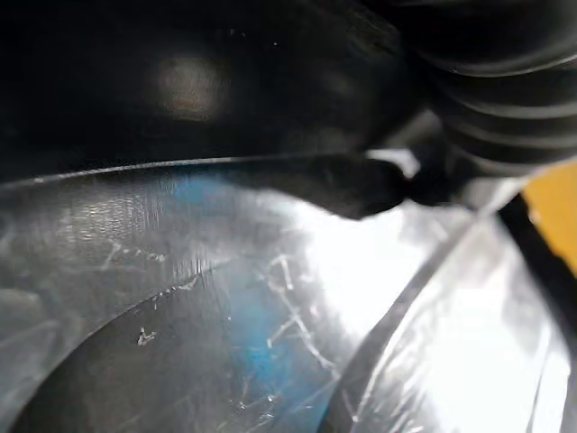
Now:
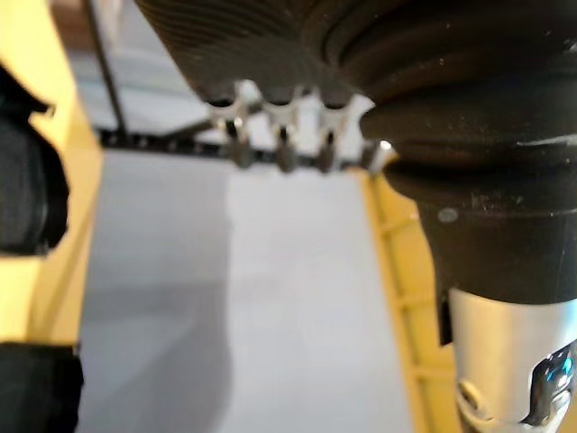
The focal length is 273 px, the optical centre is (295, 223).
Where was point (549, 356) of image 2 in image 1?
moved
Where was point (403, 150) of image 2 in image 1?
on the gripper
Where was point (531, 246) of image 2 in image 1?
on the gripper
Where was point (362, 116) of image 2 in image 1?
on the gripper
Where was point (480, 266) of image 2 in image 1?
on the gripper
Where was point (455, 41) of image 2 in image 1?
on the gripper
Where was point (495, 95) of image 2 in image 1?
on the gripper
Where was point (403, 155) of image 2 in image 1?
on the gripper
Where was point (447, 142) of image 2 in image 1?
on the gripper
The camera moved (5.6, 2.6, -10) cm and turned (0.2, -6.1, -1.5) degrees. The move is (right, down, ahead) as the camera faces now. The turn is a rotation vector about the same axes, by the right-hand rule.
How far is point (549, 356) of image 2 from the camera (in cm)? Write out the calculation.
In image 1: it moved, so can't triangulate
Depth: about 5.7 cm
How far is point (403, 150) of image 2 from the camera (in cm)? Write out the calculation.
In image 1: it moves with the camera, so can't triangulate
Depth: about 6.2 cm
